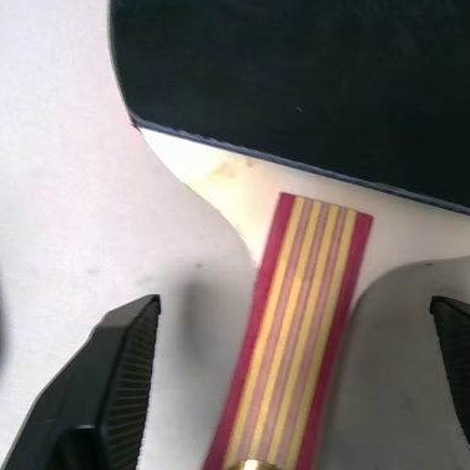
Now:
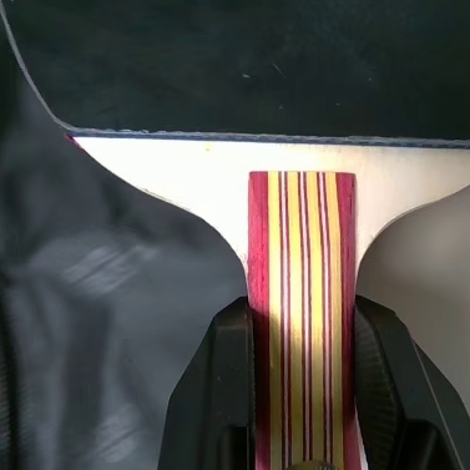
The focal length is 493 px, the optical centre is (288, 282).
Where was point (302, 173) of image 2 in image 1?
moved
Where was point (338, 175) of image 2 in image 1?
moved
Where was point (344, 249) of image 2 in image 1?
moved
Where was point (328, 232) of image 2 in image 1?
moved
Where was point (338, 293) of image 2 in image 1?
moved
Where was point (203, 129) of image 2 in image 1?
moved
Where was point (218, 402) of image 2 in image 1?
on the gripper
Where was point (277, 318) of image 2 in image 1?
moved
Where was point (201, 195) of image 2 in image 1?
moved
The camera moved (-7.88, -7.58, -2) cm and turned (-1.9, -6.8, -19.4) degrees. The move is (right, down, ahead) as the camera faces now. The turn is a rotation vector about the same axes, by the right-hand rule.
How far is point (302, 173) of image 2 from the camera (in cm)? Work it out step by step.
In image 1: it moved, so can't triangulate
Depth by eye ≈ 12.8 cm
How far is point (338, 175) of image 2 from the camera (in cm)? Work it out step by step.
In image 1: it moved, so can't triangulate
Depth by eye ≈ 12.9 cm
